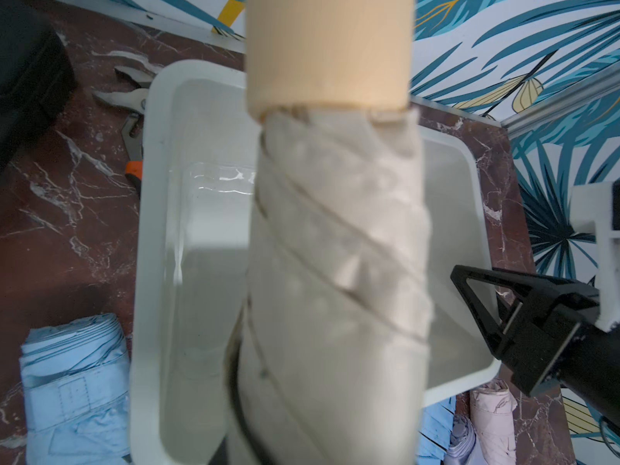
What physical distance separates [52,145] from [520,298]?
0.415 meters

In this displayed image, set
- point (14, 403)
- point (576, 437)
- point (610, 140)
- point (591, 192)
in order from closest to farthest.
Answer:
point (591, 192)
point (14, 403)
point (610, 140)
point (576, 437)

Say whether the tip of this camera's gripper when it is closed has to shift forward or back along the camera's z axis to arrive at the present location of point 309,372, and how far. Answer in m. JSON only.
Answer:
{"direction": "back", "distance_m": 0.031}

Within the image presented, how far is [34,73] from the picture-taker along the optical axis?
19.3cm

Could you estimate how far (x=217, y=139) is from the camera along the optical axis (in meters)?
0.212

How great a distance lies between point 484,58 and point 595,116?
30.9 cm

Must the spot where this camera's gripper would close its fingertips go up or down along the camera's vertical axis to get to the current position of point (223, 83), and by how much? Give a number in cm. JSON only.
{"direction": "up", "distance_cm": 13.7}

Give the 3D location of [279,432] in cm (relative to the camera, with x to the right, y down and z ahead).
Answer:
(-0.7, 4.5, 6.3)

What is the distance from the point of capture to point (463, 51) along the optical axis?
42.5 cm

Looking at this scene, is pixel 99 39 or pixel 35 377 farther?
pixel 99 39

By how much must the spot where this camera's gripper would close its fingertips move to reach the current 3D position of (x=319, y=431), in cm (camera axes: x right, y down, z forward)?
(0.3, -0.7, -3.5)

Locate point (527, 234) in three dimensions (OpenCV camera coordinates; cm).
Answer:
(49.2, 0.4, 59.0)

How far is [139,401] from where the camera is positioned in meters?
0.120

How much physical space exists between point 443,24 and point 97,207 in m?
0.484

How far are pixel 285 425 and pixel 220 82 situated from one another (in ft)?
0.559

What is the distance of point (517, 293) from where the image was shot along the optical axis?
20.2cm

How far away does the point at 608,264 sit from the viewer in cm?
16.9

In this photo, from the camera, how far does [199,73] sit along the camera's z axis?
15.6cm

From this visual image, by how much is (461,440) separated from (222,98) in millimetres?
469

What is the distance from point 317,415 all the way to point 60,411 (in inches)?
9.04

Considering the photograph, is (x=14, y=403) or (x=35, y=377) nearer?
(x=35, y=377)

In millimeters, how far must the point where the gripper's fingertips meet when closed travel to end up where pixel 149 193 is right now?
115

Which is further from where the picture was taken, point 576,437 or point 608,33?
point 576,437

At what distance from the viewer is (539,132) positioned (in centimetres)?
62.0

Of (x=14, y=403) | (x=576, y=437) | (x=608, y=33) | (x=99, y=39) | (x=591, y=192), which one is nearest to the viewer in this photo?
(x=591, y=192)

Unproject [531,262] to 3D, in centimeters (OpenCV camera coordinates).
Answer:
(48.9, 6.2, 57.7)

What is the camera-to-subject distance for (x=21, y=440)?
7.94 inches
